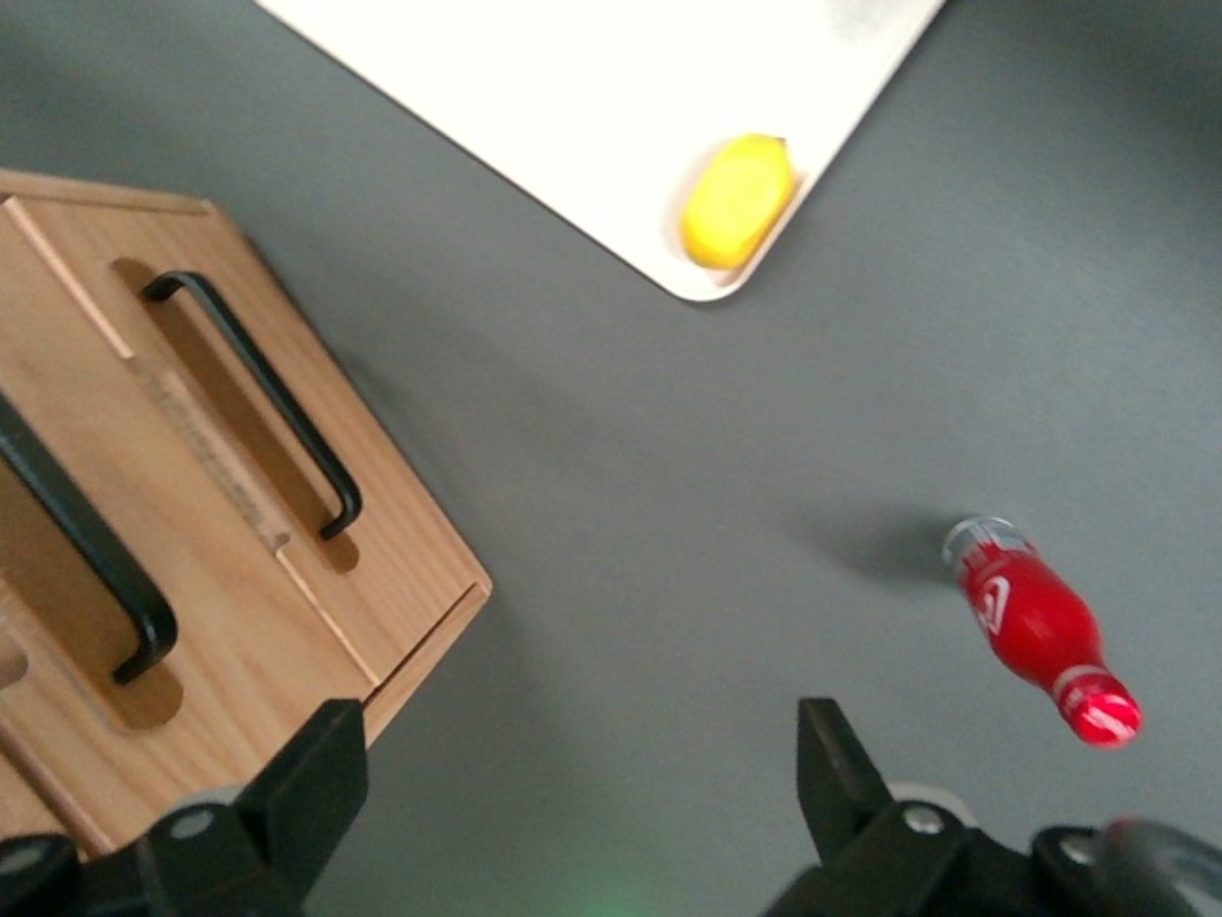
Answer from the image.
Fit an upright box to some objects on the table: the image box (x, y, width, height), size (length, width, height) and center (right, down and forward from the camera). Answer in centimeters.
- red bottle: [943, 518, 199, 231], [4.2, 3.7, 19.3], [22.6, 7.9, 39.8] cm

